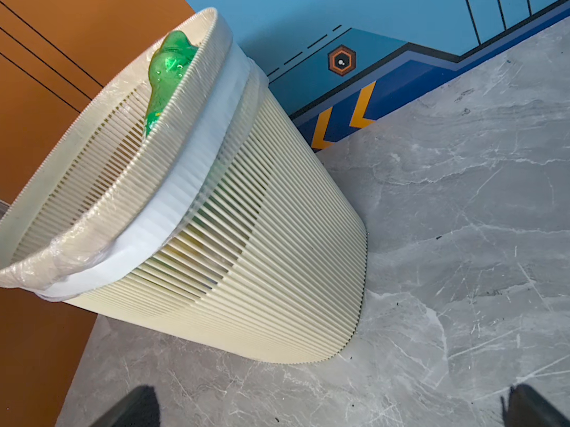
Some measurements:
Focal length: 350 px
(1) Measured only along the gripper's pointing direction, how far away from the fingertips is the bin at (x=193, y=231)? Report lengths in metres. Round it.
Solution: Roughly 0.15 m.
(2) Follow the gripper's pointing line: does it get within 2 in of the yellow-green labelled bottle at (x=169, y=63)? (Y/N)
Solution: N.
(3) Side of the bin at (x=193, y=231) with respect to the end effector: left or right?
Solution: Left.
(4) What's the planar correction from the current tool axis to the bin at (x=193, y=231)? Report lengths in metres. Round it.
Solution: Left by 0.09 m, down by 0.04 m.
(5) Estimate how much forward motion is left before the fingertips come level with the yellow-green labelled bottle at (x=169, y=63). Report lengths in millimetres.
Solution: Roughly 224 mm.
